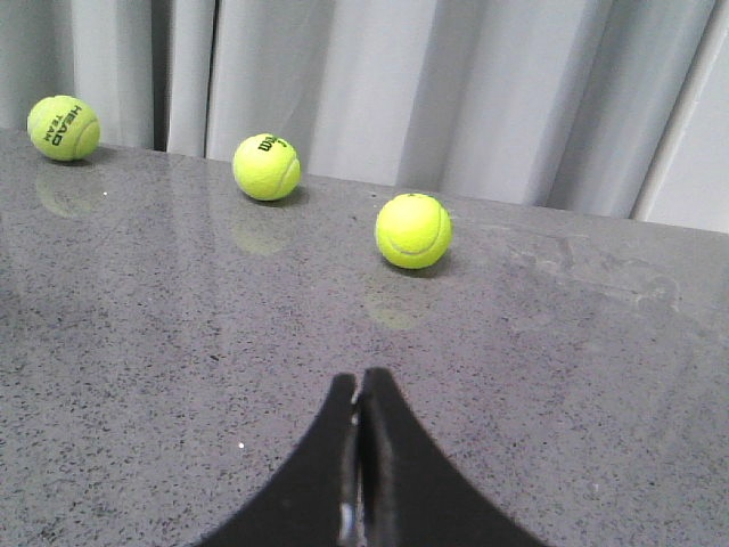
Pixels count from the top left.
How much is the distance from the spot at [291, 156] to the spot at [235, 205] (centimetres)? Roughly is fine.

7

How far back from the lens is the spot at [235, 205] (centimetres)? Roughly is fine.

56

The spot at [153, 64] vs the spot at [308, 504], which is nearer the lens?

spot at [308, 504]

Can you estimate how far the spot at [280, 491] is from the spot at [153, 64] (centimetres)? Roughly is fine.

66

Please tell me the depth of the spot at [533, 23] as seen from the camera. (in centimetres) Roughly is fine.

60

